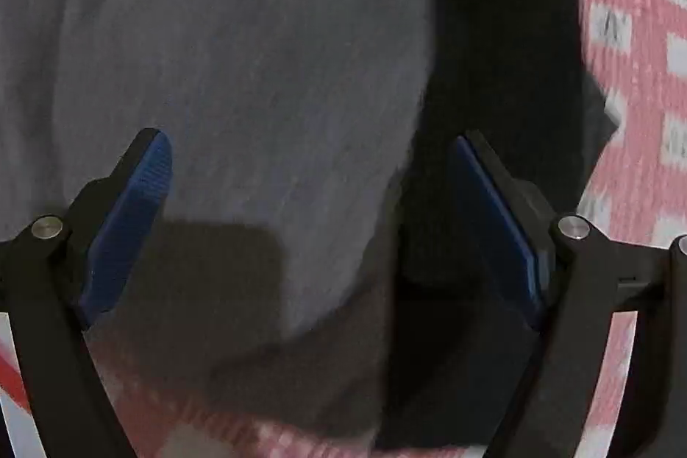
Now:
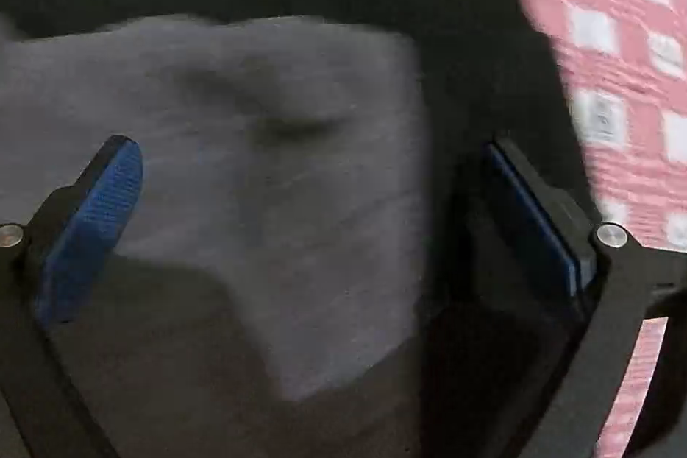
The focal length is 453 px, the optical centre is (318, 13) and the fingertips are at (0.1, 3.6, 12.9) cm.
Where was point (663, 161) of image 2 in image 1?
[663, 76]
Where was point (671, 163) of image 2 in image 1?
[671, 79]
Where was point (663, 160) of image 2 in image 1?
[664, 75]
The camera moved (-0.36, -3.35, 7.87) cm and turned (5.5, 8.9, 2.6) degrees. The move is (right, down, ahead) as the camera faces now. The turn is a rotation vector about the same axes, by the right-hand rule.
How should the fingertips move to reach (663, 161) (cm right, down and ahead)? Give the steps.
Same point in image 1: (663, 76)
Lens distortion: large, but it mostly cancels out here
With the camera's turn undone = (663, 76) rotated by (-5.5, -8.9, -2.6) degrees = (570, 100)
Disparity in x = 570 - 663 = -93 px
Pixels from centre = 570 - 318 = 252 px
Depth = (focal length * move right - pixels from centre * move ahead) / disparity = (453 * (-0.36) - 252 * 7.87) / (-93) = (-163.08 - 1983.24) / (-93) = -2146.32 / (-93) = 23.1 cm
Right of the camera: about 23.6 cm
Down from the camera: about 10.1 cm
Offset = (right, down, depth) - fingertips = (23.6, 10.1, 23.1) - (0.1, 3.6, 12.9) = (23.5, 6.5, 10.2) cm
Would closing now pinch that exact spot? no
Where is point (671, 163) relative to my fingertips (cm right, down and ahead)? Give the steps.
Same point in image 1: (671, 79)
Lens distortion: too large to triangulate
Depth: about 22.5 cm
Right of the camera: about 24.0 cm
Down from the camera: about 10.1 cm
Offset = (right, down, depth) - fingertips = (24.0, 10.1, 22.5) - (0.1, 3.6, 12.9) = (23.9, 6.5, 9.6) cm
Would closing now pinch that exact spot? no
